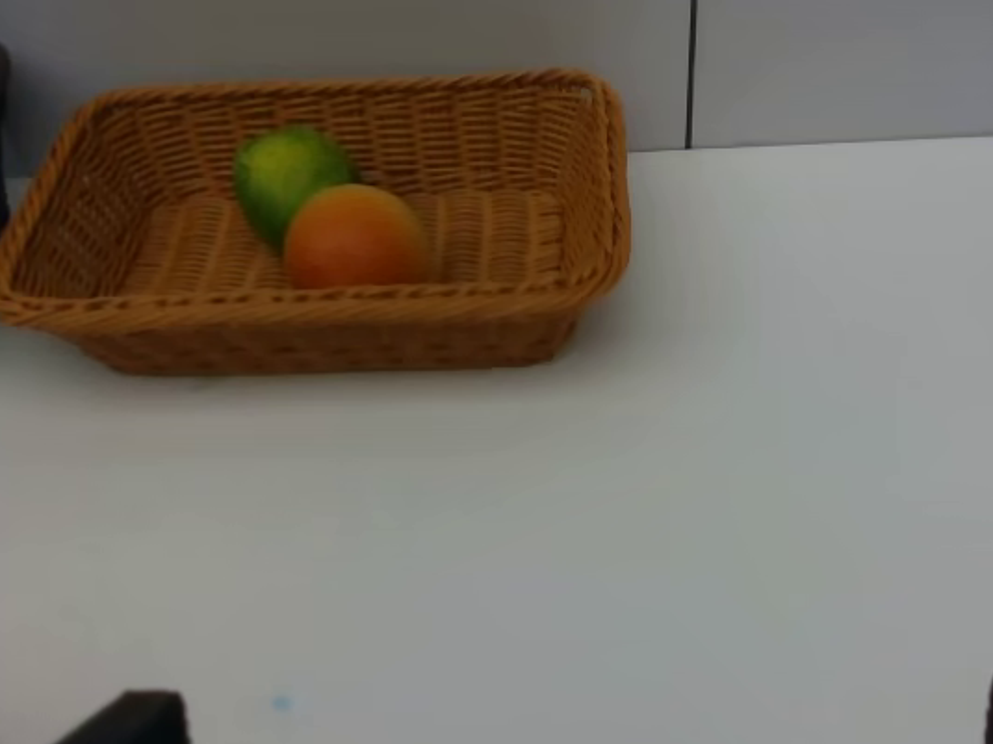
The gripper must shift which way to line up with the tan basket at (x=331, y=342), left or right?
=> Left.
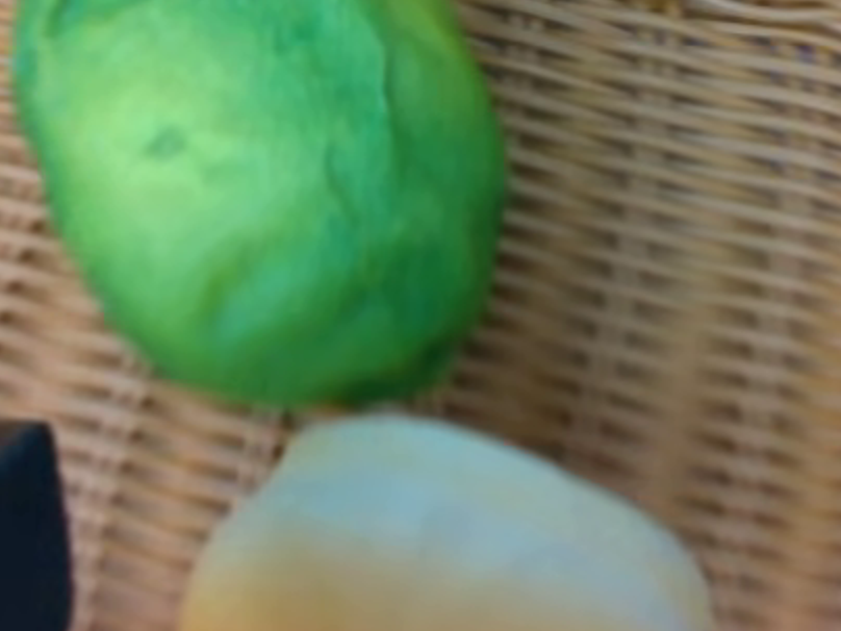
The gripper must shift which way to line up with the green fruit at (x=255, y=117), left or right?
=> Left.
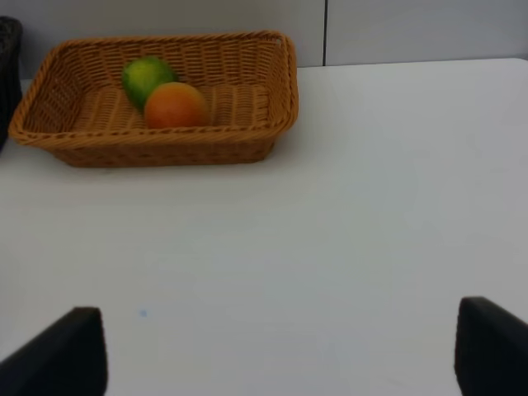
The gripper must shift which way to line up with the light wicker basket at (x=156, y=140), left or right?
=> Left.
